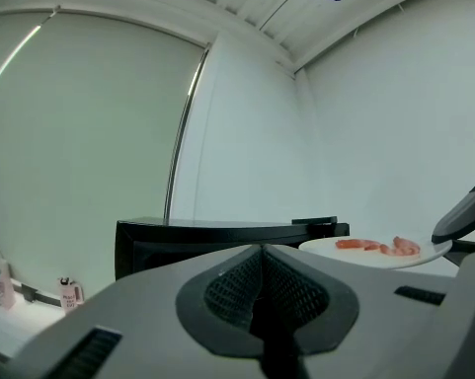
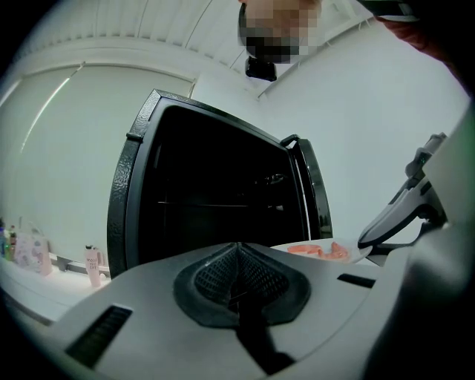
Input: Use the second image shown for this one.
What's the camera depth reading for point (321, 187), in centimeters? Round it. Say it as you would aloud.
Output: Twenty-seven centimetres
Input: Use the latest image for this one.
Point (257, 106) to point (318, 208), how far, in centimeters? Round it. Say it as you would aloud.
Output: One hundred sixty-seven centimetres
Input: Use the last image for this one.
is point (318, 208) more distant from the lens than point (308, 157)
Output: No
